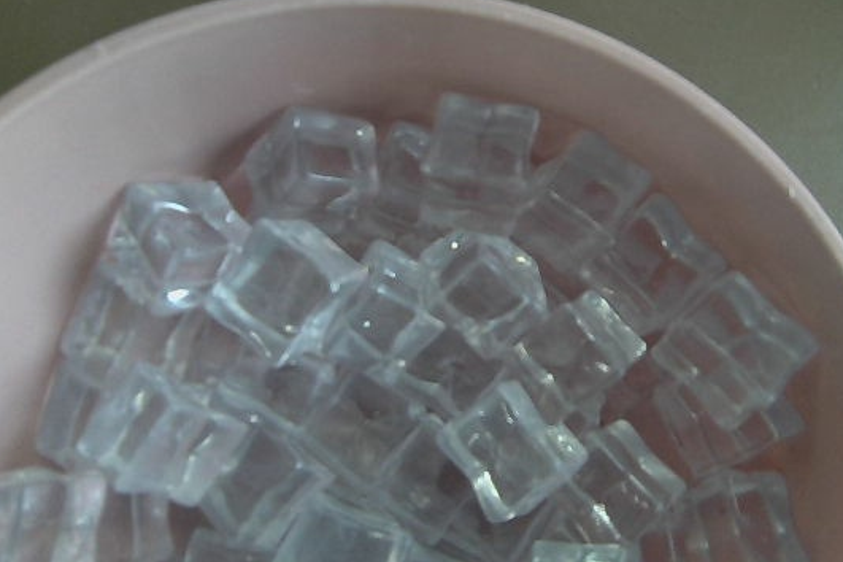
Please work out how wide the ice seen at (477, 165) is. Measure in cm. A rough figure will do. 2 cm.
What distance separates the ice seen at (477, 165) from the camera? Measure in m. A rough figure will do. 0.16 m.
